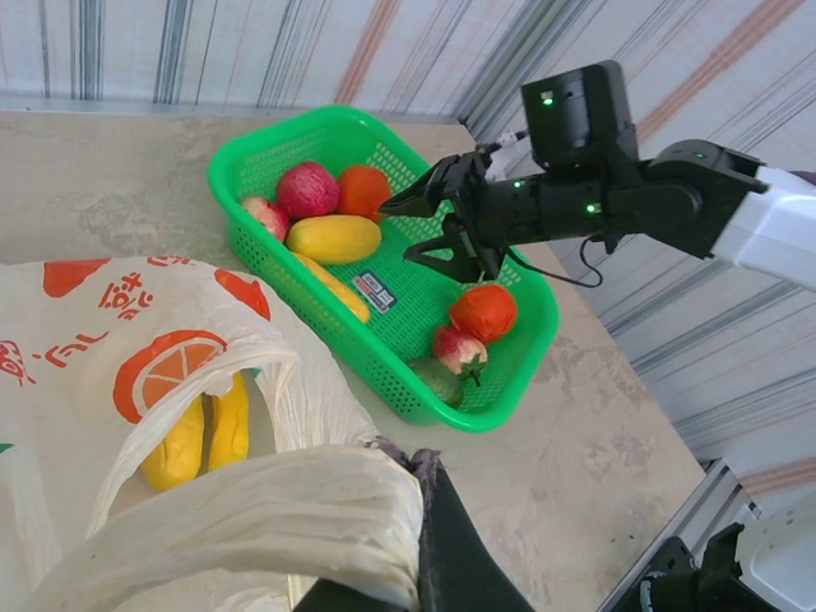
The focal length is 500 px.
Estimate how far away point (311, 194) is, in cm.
54.5
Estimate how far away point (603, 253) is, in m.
0.83
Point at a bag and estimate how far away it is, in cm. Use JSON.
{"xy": [111, 343], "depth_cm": 25.3}
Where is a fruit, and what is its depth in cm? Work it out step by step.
Location: (338, 239)
Endpoints: (333, 216), (333, 263)
Size in the image = 263 - 216 = 47 px
Actual size ≈ 5.2 cm
Distance = focal length · actual size / size in the image = 500 · 5.2 / 47 = 55.3 cm
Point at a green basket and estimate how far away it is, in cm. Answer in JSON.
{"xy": [338, 137], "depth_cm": 60.8}
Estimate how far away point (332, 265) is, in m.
0.58
